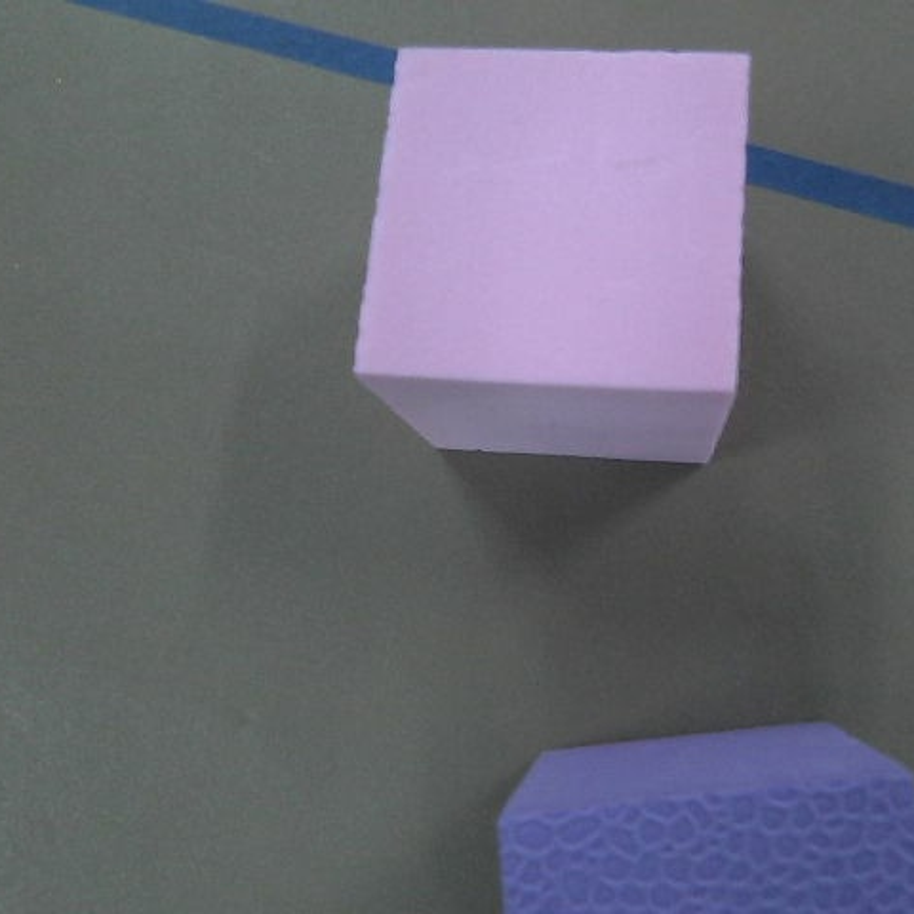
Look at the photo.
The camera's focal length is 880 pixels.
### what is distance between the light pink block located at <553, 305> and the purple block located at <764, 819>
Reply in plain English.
Straight-line distance, the light pink block located at <553, 305> to the purple block located at <764, 819>: 85 millimeters.

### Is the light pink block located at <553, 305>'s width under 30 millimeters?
No.

